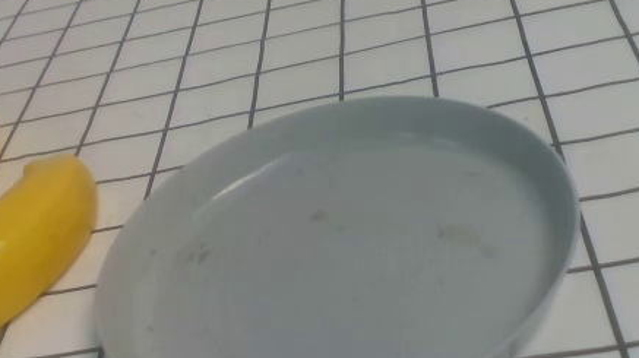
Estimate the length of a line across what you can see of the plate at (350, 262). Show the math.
Physical size ≈ 18.6 cm
Opposite edges: (102, 340), (577, 201)
Size in pixels = √((577 - 102)² + (340 - 201)²) = 495 px
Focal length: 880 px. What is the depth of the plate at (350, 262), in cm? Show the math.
Depth = focal length · physical size / size in pixels = 880 · 18.6 / 495 = 33.1 cm
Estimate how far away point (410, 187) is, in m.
0.386
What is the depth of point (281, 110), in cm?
46.4
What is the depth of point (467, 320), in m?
0.320
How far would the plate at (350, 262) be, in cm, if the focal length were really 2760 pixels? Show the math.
Depth = focal length · physical size / size in pixels = 2760 · 18.6 / 495 = 103.7 cm
